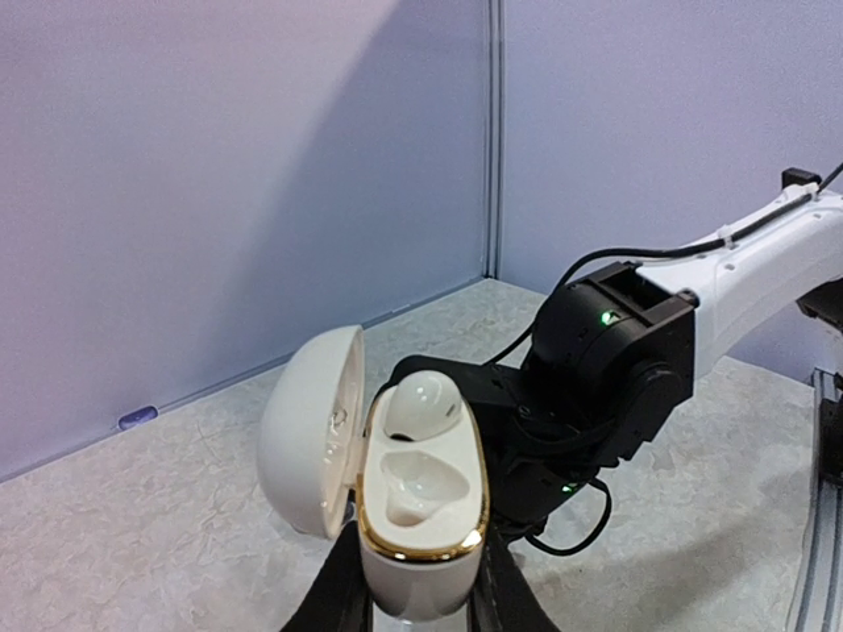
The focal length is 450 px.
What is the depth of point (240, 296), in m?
0.62
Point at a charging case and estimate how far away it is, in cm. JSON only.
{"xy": [419, 490], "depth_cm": 7.3}
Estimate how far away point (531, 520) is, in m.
0.23
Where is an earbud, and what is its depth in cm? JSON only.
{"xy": [426, 407], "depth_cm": 8.5}
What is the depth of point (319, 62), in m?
0.59
